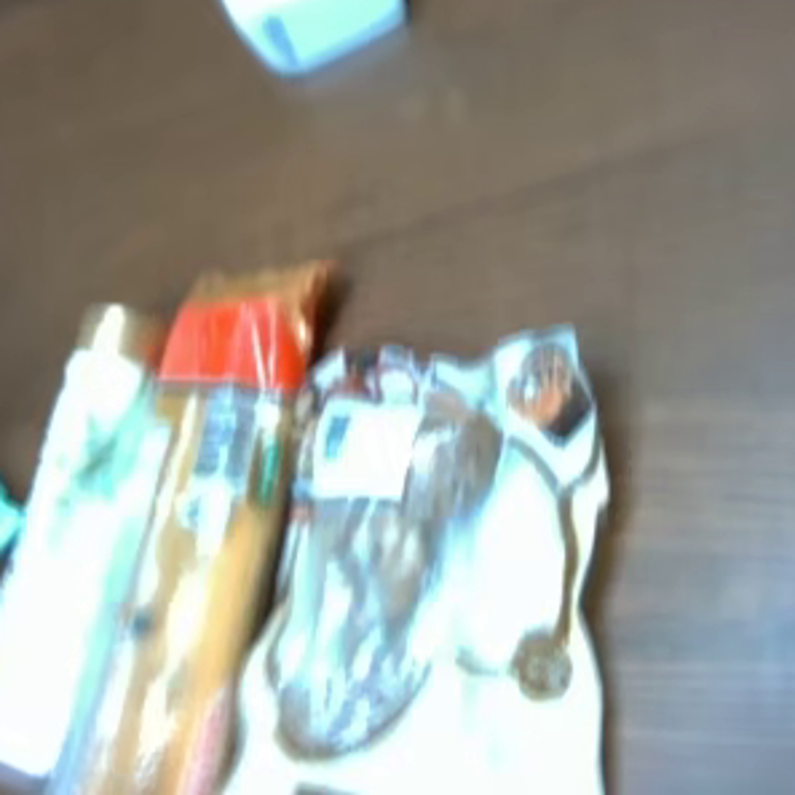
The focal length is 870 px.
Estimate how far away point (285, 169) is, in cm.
46.3
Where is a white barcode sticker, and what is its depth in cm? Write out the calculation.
Location: (368, 432)
Edges: (363, 495), (370, 401)
Size in pixels = √((370 - 363)² + (495 - 401)²) = 94 px
True size ≈ 3.6 cm
Distance from the camera = focal length · true size / size in pixels = 870 · 3.6 / 94 = 33.3 cm
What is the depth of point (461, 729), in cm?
29.4
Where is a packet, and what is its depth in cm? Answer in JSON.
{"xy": [421, 686], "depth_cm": 30.4}
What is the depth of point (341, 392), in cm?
35.8
